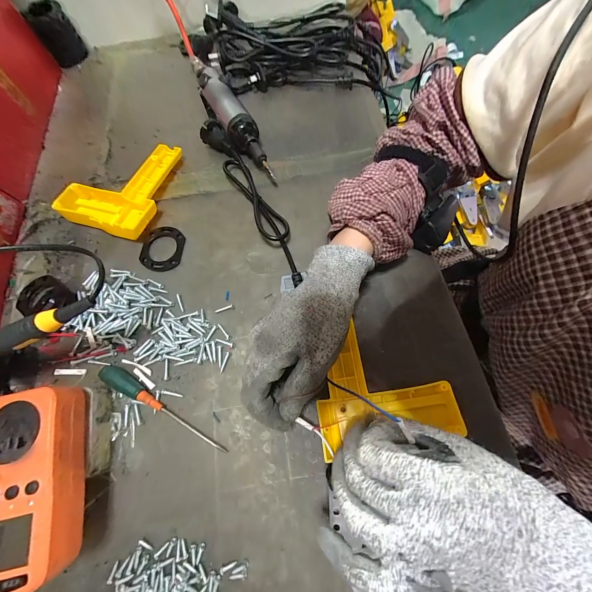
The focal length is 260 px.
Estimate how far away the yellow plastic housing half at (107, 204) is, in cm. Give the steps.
Opposite edges: (161, 144), (118, 237)
Actual size across the line of sight ≈ 13.7 cm
Size in pixels = sqrt((161 - 118)^2 + (237 - 144)^2) = 102 px
Depth = focal length * actual size / size in pixels = 260 * 13.7 / 102 = 34.9 cm
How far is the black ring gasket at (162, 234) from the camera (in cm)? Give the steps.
Opposite edges: (141, 249), (184, 249)
Actual size across the line of sight ≈ 5.2 cm
Size in pixels = 184 - 141 = 43 px
Depth = focal length * actual size / size in pixels = 260 * 5.2 / 43 = 31.4 cm
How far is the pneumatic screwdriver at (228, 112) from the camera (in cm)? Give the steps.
Opposite edges: (197, 81), (276, 185)
Actual size across the line of sight ≈ 18.8 cm
Size in pixels = sqrt((276 - 197)^2 + (185 - 81)^2) = 131 px
Depth = focal length * actual size / size in pixels = 260 * 18.8 / 131 = 37.3 cm
